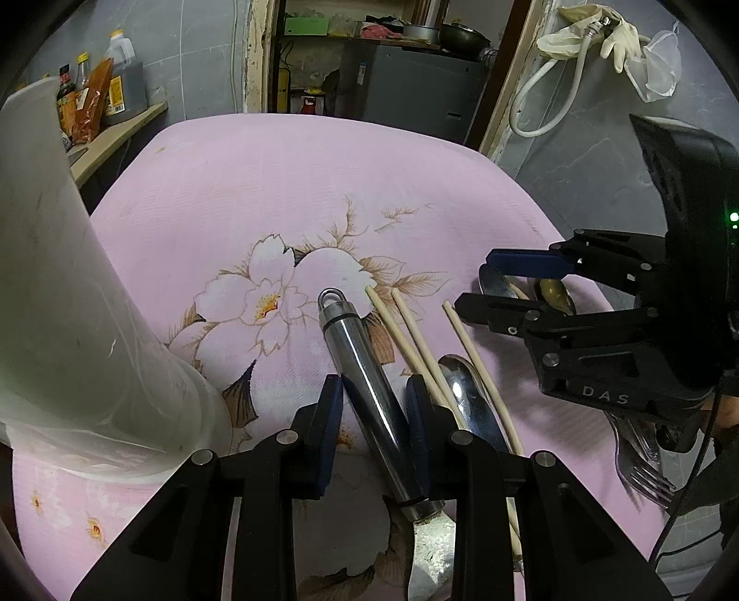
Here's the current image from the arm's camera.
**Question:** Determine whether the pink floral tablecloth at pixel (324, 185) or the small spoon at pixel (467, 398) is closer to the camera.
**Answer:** The small spoon

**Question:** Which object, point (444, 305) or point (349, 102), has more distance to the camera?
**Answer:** Point (349, 102)

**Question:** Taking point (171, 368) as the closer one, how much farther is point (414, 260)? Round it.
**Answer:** Approximately 11 cm

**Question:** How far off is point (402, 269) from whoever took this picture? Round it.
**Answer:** Approximately 17 cm

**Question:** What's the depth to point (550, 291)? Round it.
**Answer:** Approximately 17 cm

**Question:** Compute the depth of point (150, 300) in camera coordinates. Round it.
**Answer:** Approximately 13 cm

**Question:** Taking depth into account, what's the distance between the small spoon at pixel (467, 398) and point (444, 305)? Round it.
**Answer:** Approximately 6 cm

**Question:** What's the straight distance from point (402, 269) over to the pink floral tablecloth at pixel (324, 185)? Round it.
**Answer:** Approximately 10 cm

